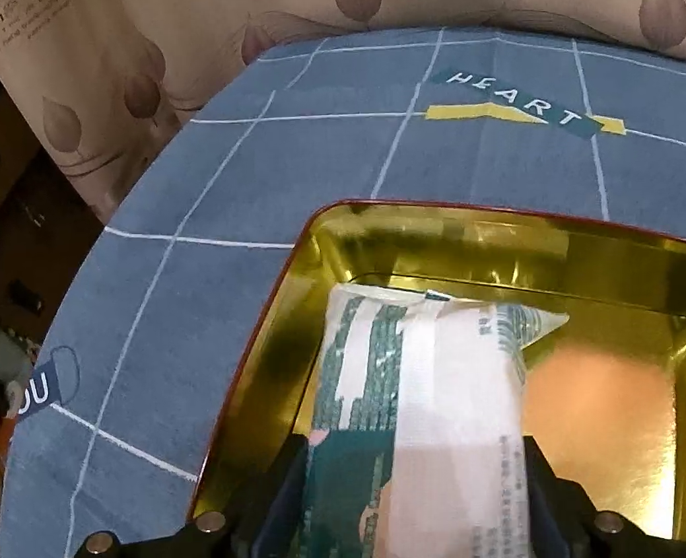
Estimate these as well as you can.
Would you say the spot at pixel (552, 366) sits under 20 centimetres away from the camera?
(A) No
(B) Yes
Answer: B
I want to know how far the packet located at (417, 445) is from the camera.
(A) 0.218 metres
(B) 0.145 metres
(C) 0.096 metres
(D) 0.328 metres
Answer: C
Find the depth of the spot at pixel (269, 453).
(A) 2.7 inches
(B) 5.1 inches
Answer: B
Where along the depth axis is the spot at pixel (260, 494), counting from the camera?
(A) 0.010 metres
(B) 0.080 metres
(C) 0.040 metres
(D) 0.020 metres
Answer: B
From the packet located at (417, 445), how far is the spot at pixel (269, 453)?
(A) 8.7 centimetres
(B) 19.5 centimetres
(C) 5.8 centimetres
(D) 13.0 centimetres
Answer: C
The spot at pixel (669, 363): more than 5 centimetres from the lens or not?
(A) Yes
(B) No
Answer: A
